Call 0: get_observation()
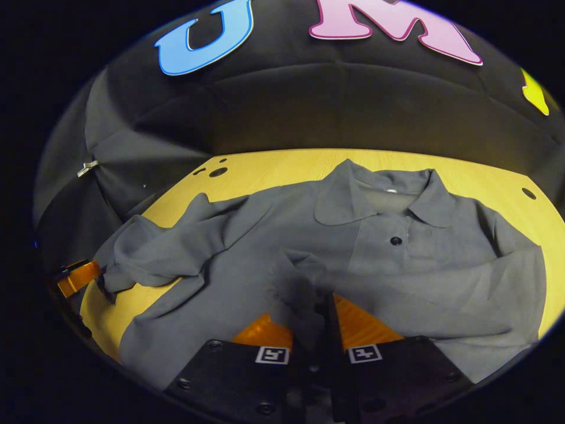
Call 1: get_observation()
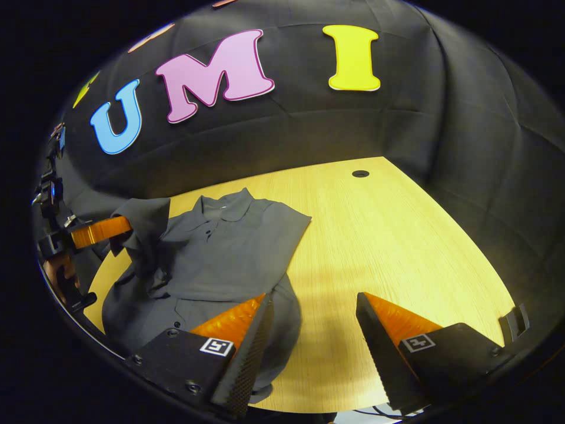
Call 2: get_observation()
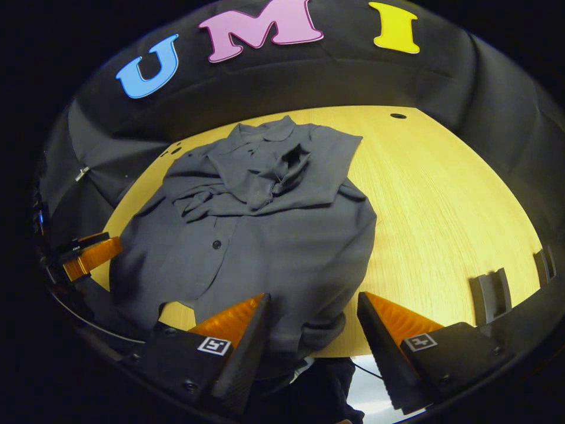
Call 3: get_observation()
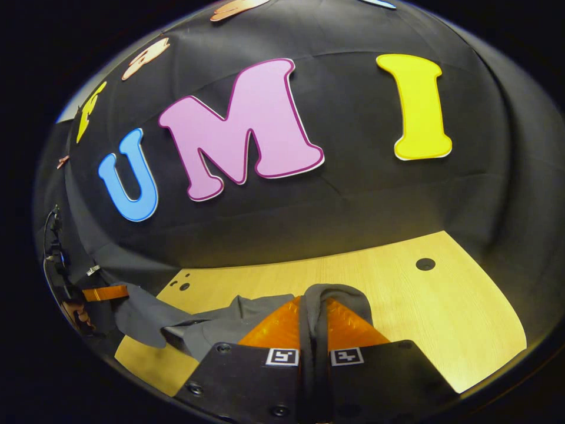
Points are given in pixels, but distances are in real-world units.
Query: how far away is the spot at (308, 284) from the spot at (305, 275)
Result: About 4.1 centimetres.
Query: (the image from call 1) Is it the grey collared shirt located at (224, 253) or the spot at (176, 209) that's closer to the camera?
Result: The grey collared shirt located at (224, 253).
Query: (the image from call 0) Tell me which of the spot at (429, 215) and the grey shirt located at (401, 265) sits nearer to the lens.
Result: The grey shirt located at (401, 265).
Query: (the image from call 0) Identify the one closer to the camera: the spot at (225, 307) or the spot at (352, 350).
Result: The spot at (352, 350).
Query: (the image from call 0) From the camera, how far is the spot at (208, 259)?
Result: About 23.3 centimetres.
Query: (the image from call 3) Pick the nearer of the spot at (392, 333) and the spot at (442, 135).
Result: The spot at (392, 333).
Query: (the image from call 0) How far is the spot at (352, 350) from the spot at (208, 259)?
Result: About 21.8 centimetres.
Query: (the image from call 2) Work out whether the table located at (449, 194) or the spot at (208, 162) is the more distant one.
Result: The spot at (208, 162).
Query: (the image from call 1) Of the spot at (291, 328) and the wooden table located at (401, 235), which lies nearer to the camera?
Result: The spot at (291, 328).
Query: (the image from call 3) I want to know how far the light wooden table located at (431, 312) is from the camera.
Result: About 22.3 centimetres.
